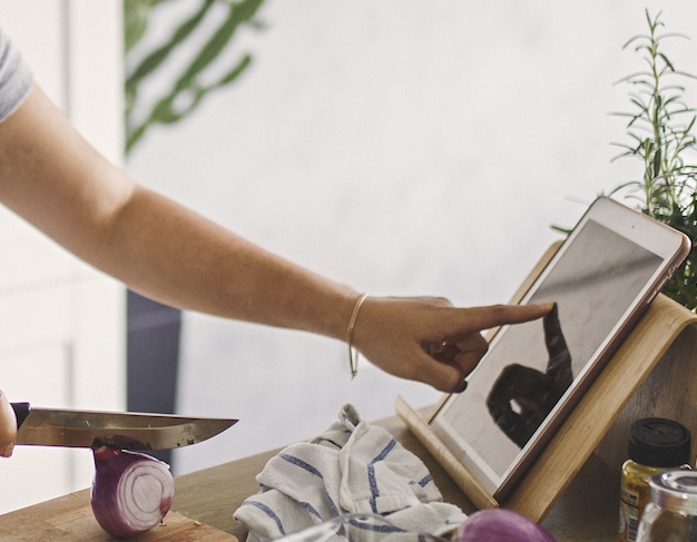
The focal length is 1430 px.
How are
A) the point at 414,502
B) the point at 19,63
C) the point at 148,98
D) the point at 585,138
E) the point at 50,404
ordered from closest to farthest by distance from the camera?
the point at 414,502, the point at 19,63, the point at 50,404, the point at 148,98, the point at 585,138

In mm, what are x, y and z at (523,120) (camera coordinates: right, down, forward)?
(499, -432, 4137)

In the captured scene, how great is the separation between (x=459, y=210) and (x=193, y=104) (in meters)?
1.18

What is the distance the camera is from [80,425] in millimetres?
1113

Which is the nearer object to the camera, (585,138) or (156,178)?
(156,178)

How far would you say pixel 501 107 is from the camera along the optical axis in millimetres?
4063

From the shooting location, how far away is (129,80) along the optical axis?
2.99 meters

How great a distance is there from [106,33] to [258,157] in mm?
1078

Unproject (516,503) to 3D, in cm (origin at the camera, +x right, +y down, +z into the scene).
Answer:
(14, 19, 122)

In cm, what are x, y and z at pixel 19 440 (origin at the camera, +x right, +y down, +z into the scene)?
(-26, 13, 112)

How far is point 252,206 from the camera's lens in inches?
137

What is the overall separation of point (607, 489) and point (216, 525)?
0.36 m

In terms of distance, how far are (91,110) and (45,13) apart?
19 centimetres

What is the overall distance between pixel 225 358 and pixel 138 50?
807 millimetres

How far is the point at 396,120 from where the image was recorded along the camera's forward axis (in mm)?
3773

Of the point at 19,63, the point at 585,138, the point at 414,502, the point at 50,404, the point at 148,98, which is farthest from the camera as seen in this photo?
the point at 585,138

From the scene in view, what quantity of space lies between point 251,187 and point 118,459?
2387 mm

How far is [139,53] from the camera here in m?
3.20

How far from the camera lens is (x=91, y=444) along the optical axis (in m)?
1.15

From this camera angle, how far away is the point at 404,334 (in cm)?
134

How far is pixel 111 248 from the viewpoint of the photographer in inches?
60.6

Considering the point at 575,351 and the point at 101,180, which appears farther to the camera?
the point at 101,180

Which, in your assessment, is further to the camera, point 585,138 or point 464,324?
point 585,138
